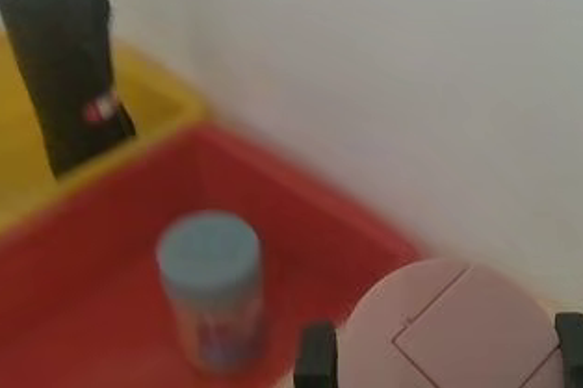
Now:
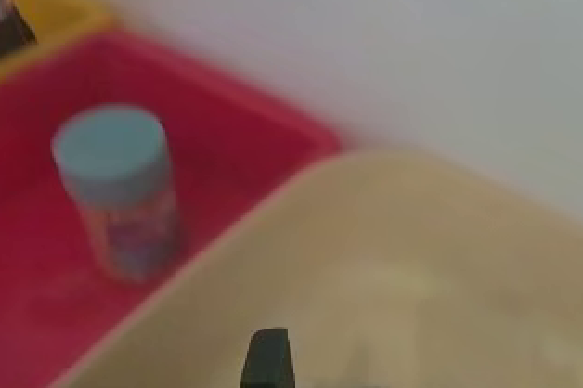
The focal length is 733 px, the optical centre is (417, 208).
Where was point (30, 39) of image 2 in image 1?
[131, 133]
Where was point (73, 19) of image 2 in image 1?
[170, 113]
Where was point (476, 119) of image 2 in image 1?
[555, 248]
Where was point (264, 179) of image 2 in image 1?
[342, 279]
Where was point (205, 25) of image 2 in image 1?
[295, 127]
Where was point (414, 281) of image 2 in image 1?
out of view
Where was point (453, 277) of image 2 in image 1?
out of view
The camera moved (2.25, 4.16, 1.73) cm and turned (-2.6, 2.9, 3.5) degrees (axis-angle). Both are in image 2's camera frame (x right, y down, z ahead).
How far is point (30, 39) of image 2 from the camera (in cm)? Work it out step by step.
Match in image 1: (131, 133)
Lens distortion: small
Without the rotation = (131, 133) rotated by (2.6, -2.9, -3.5) degrees = (81, 117)
Disparity in y = 117 - 39 = 78 px
Pixels from centre = 117 - 208 = -91 px
Depth = (focal length * move down - pixels from centre * move ahead) / disparity = (733 * 4.16 - (-91) * 1.73) / 78 = (3049.28 - (-157.43)) / 78 = 3206.71 / 78 = 41.1 cm
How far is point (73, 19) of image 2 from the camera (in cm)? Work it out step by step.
Match in image 1: (170, 113)
Lens distortion: small
Without the rotation = (170, 113) rotated by (2.6, -2.9, -3.5) degrees = (120, 94)
Disparity in y = 94 - 19 = 75 px
Pixels from centre = 94 - 208 = -114 px
Depth = (focal length * move down - pixels from centre * move ahead) / disparity = (733 * 4.16 - (-114) * 1.73) / 75 = (3049.28 - (-197.22)) / 75 = 3246.5 / 75 = 43.3 cm
